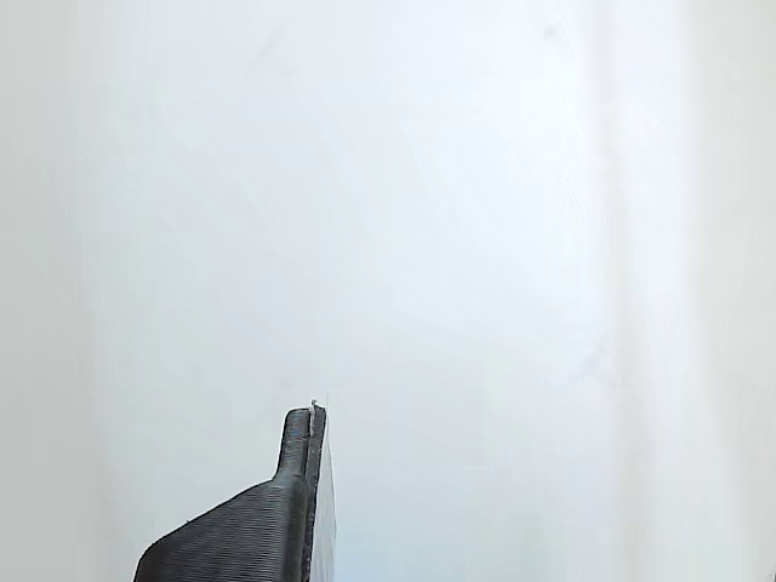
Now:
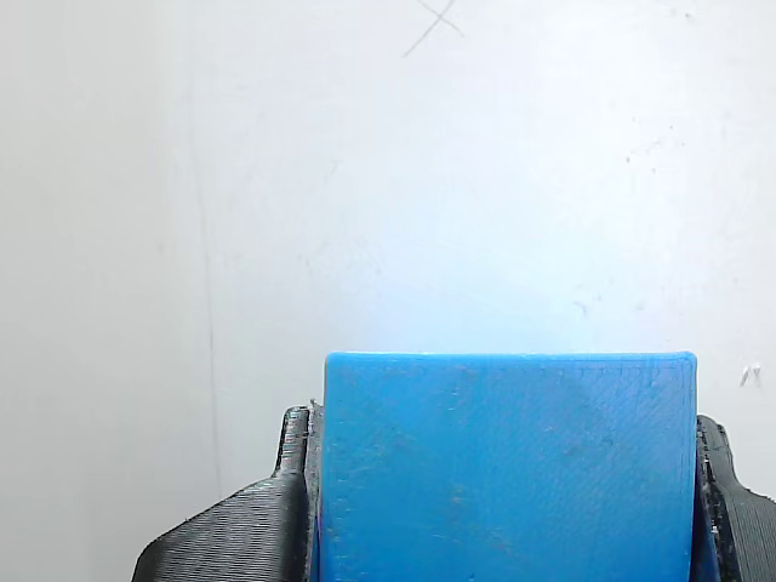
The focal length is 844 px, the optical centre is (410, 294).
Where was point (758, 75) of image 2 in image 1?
[518, 449]
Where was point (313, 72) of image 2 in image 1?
[194, 432]
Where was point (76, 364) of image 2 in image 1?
out of view
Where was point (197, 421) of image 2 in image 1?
out of view
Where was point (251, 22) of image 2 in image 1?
[154, 385]
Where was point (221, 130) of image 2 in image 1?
[135, 465]
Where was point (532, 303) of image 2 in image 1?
out of view
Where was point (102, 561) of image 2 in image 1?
out of view
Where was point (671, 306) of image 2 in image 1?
out of view
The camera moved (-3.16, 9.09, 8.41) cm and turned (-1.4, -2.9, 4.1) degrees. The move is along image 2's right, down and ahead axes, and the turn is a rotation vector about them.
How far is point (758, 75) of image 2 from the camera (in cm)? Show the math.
In image 1: (518, 449)
Lens distortion: too large to triangulate
Depth by eye ≈ 17.4 cm
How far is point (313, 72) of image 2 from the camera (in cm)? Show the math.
In image 1: (194, 432)
Lens distortion: too large to triangulate
Depth by eye ≈ 17.6 cm
